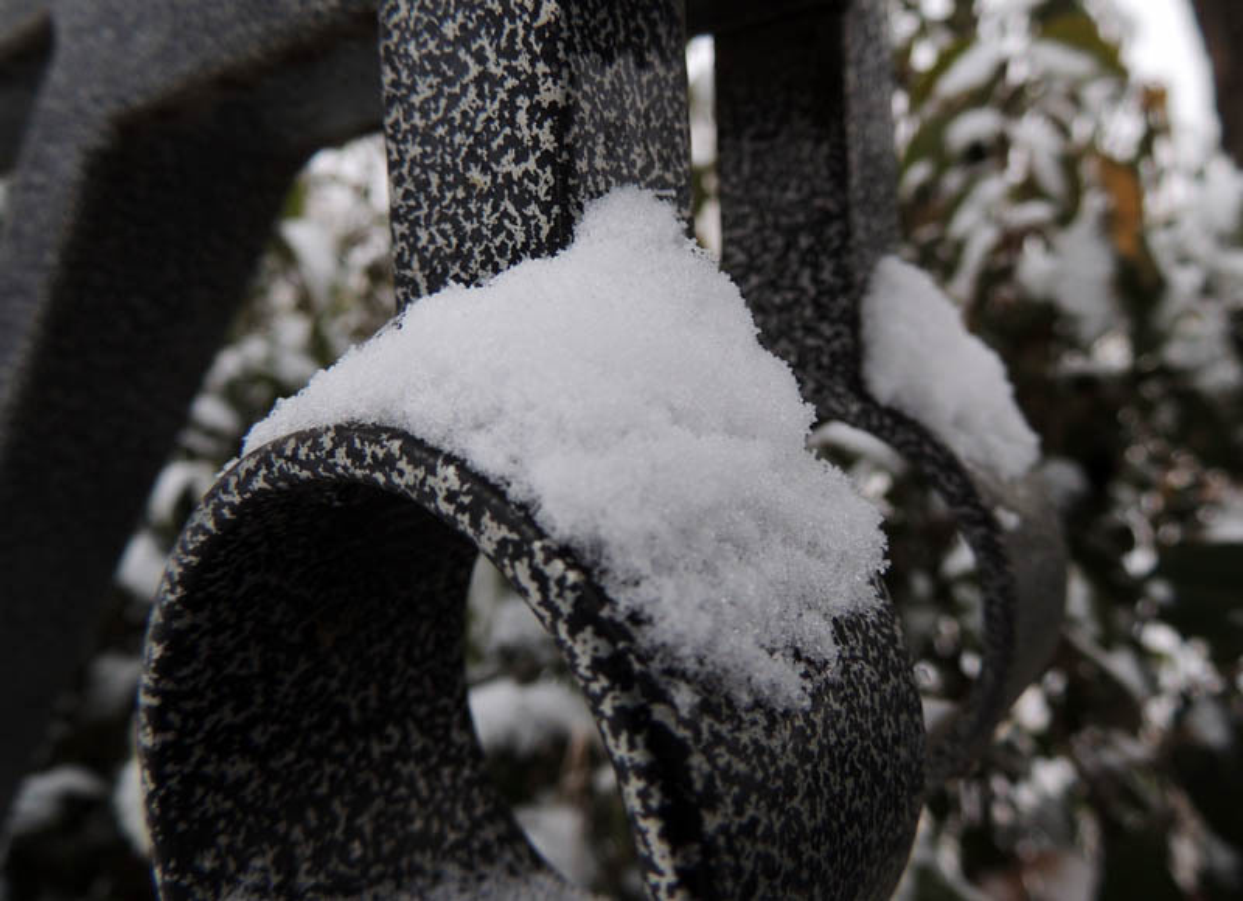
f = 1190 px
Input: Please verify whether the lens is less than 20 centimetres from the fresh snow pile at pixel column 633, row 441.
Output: yes
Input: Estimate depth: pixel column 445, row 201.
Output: 13 centimetres
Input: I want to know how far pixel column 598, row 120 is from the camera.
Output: 13 centimetres
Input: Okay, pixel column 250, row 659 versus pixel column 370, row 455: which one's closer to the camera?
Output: pixel column 370, row 455
